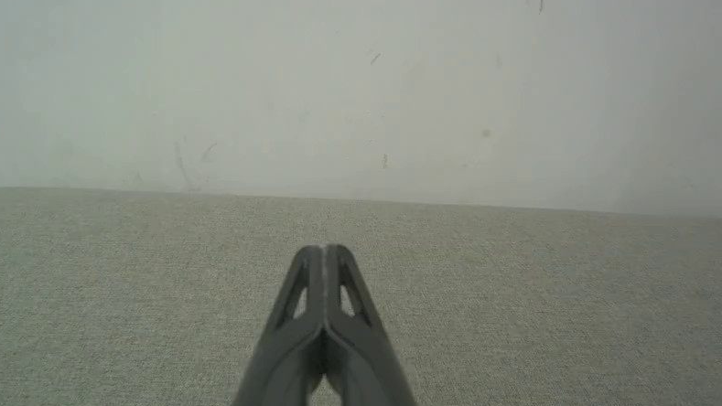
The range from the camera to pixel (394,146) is 58 centimetres.
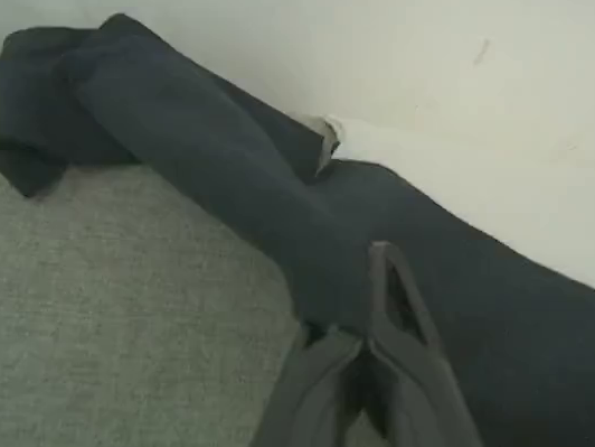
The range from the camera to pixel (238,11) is 37 centimetres.
